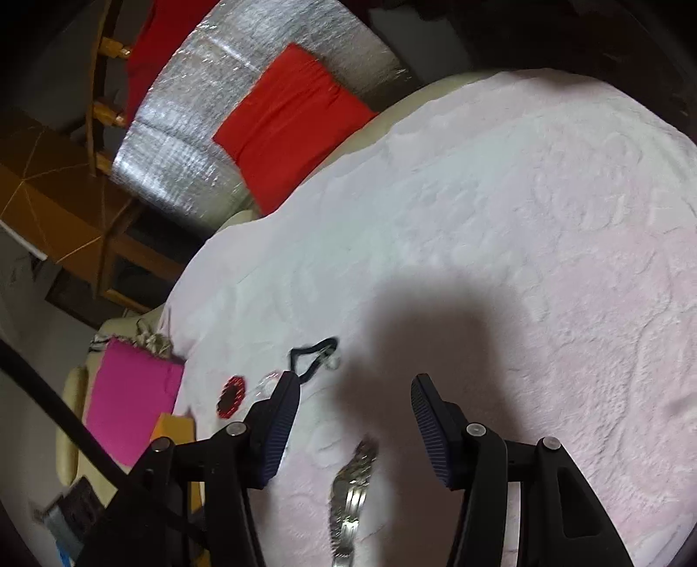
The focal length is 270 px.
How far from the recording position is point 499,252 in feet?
0.522

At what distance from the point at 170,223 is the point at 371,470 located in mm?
1178

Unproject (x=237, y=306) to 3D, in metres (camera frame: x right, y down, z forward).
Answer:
(-0.202, -0.001, 0.441)

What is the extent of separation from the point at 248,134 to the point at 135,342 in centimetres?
78.3

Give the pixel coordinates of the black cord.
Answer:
[320, 347]

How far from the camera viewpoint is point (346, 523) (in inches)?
5.65

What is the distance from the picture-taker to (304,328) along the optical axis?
26.5 centimetres

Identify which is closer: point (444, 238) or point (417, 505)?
point (417, 505)

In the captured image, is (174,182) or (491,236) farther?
(174,182)

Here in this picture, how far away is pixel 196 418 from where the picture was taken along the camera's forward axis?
400 millimetres

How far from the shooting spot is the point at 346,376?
0.203 meters

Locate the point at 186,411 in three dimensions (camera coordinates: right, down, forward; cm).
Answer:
(-34.1, 21.4, 44.3)

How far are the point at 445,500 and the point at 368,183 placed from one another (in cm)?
32.1

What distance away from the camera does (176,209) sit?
2.842ft

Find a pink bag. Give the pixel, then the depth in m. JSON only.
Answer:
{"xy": [130, 401], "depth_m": 0.527}

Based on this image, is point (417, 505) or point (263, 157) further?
point (263, 157)

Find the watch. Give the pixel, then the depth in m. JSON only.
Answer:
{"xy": [353, 475], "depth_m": 0.160}

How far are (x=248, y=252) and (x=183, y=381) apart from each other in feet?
1.170

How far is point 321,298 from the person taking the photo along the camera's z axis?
0.267 meters

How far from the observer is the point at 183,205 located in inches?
34.14
